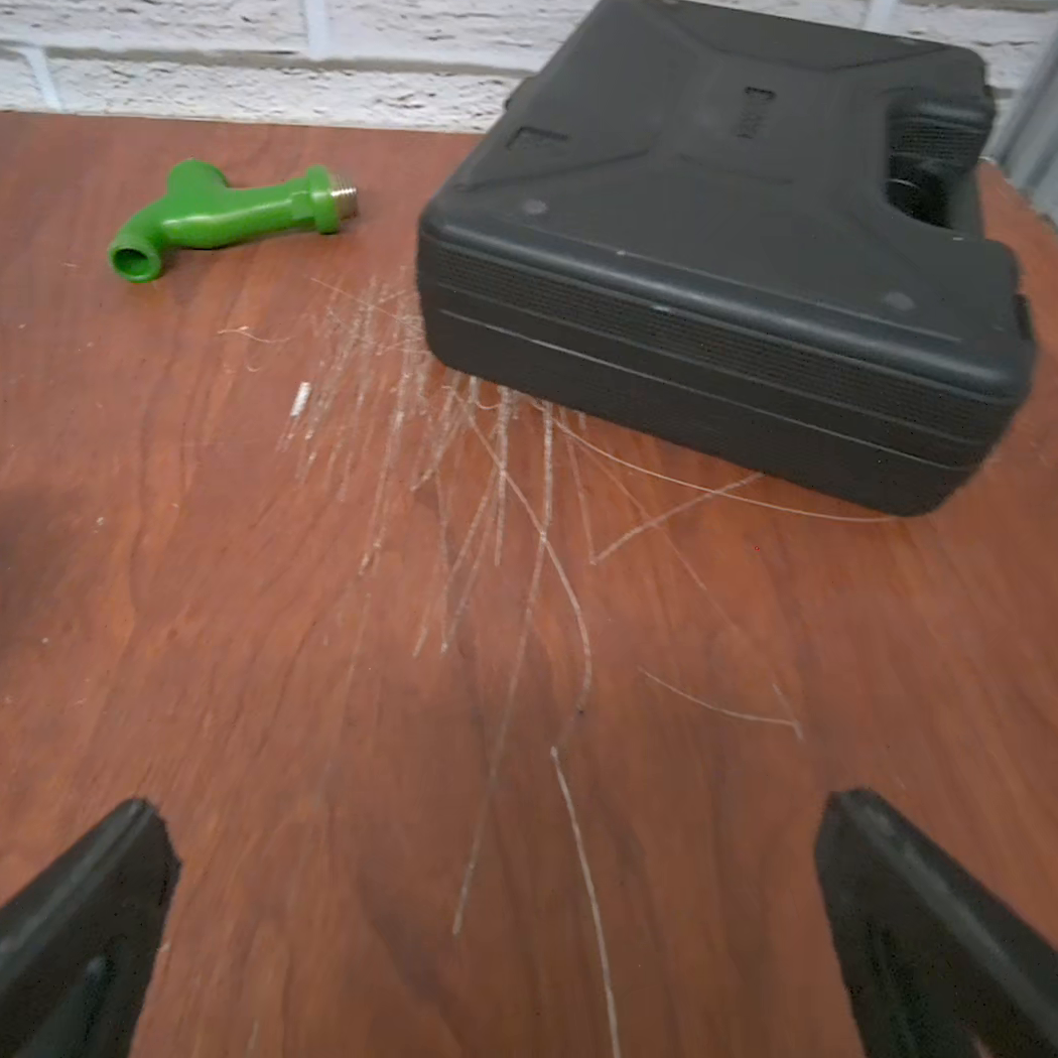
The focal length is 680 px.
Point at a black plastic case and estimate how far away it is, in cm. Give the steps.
Location: (719, 254)
Endpoints: (486, 134), (1031, 317)
Apparent size = sqrt((1031 - 486)^2 + (317 - 134)^2) = 575 px
Actual size ≈ 17.7 cm
Depth = focal length * actual size / apparent size = 680 * 17.7 / 575 = 20.9 cm
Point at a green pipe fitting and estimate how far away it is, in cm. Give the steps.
Location: (226, 216)
Endpoints: (116, 235), (332, 178)
Apparent size = sqrt((332 - 116)^2 + (235 - 178)^2) = 223 px
Actual size ≈ 9.1 cm
Depth = focal length * actual size / apparent size = 680 * 9.1 / 223 = 27.7 cm
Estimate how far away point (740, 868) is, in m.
0.16
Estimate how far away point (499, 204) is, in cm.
21.5
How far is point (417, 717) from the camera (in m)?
0.18
